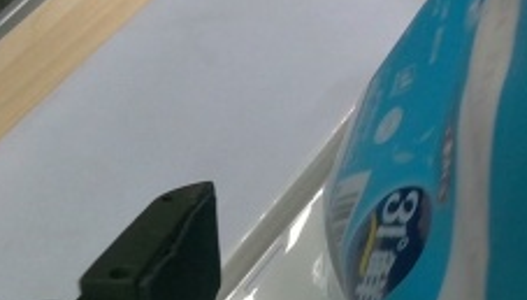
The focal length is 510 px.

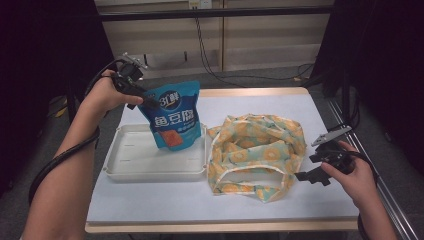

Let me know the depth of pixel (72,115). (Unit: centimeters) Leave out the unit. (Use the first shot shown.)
35.2
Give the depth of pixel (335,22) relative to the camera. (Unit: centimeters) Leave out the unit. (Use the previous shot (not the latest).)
35.6
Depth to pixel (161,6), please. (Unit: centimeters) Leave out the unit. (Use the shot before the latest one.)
37.4
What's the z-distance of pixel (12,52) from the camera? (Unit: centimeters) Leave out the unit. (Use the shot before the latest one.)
38.4
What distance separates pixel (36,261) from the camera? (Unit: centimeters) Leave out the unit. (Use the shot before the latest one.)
32.1
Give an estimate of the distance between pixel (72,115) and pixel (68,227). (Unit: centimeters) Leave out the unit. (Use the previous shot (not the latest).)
7.5
